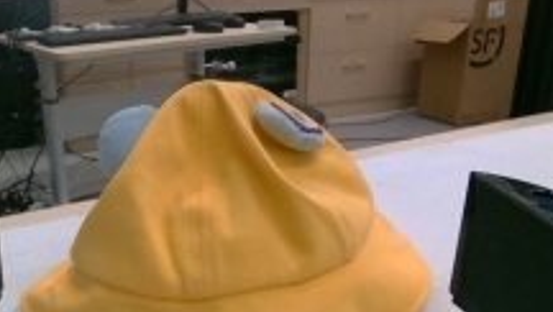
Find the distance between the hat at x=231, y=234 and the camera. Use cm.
27 cm

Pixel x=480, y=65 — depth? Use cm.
312 cm

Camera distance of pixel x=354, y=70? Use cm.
321 cm

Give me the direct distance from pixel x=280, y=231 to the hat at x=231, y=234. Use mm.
24 mm

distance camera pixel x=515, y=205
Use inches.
4 in

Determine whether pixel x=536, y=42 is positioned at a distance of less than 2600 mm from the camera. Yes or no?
yes

